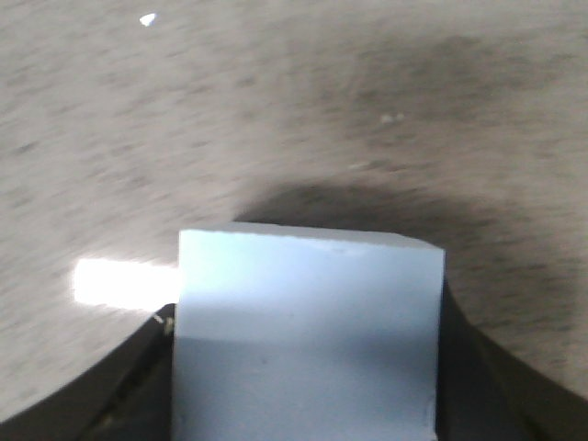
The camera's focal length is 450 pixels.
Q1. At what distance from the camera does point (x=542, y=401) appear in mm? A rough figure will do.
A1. approx. 69 mm

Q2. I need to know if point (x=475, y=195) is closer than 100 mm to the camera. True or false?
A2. false

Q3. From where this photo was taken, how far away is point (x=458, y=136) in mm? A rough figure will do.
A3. approx. 158 mm

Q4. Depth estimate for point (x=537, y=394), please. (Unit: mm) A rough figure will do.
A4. approx. 71 mm

